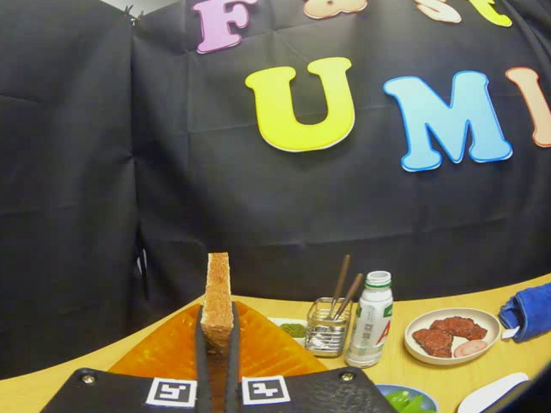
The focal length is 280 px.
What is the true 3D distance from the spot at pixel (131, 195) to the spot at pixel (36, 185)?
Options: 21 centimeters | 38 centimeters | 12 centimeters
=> 38 centimeters
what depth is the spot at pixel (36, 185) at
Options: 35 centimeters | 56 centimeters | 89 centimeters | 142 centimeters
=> 56 centimeters
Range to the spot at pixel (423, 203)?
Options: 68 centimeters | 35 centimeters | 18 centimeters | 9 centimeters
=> 68 centimeters
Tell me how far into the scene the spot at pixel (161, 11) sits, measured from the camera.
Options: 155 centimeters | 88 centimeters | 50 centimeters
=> 88 centimeters
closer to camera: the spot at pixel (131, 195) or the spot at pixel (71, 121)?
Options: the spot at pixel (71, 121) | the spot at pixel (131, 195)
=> the spot at pixel (71, 121)
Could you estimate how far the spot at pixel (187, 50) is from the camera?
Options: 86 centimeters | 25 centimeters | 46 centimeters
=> 86 centimeters
